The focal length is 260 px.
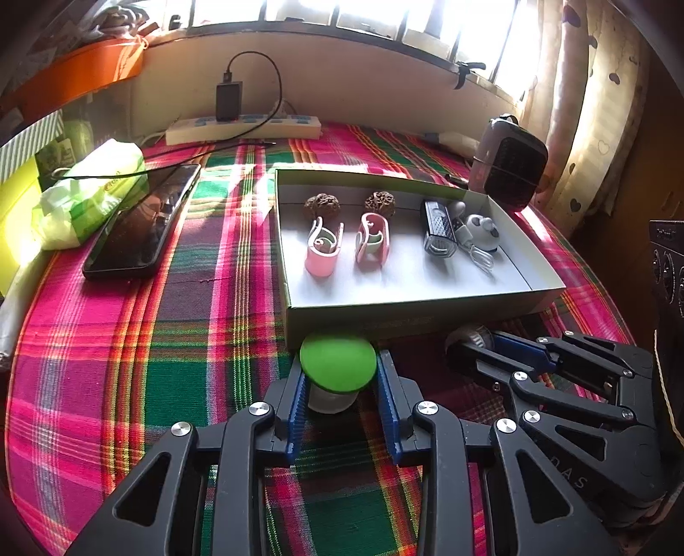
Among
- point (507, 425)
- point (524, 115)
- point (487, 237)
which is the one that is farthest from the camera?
point (524, 115)

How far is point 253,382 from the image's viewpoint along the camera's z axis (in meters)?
0.122

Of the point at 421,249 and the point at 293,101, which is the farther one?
the point at 293,101

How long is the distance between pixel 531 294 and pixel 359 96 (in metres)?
0.498

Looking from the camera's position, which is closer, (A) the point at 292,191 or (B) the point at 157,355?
(B) the point at 157,355

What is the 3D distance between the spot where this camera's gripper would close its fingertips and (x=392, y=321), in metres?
0.032

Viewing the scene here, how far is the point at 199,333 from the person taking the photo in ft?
0.434

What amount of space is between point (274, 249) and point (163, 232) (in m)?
0.090

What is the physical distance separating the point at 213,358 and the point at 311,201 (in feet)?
0.442

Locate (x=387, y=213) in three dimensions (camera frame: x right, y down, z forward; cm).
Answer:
(3.7, -6.3, 20.8)

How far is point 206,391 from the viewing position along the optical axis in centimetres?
11.3

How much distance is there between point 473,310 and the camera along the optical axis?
5.85 inches

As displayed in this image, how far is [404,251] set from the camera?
0.210 metres

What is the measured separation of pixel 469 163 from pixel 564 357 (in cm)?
49.7

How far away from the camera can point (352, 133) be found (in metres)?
0.436

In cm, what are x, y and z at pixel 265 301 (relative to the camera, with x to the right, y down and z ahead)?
(-4.6, 0.7, 15.5)

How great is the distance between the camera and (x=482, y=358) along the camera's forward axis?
0.121 metres

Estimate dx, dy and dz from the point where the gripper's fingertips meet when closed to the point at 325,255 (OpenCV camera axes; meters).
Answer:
(-0.010, -0.056, 0.031)

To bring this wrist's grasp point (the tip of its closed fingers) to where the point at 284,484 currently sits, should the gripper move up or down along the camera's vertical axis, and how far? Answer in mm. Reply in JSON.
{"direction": "down", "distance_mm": 52}

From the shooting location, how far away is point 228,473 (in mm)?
50

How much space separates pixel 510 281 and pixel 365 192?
164mm

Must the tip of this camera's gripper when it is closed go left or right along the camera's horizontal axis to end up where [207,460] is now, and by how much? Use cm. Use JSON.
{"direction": "left", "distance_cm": 4.3}

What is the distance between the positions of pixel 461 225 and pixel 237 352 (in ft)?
0.719

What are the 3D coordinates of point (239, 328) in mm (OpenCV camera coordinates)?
(-58, 21, 139)

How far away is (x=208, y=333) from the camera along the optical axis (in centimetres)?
13.4

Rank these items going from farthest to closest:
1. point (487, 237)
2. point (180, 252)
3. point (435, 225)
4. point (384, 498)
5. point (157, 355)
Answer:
point (487, 237) → point (435, 225) → point (180, 252) → point (157, 355) → point (384, 498)
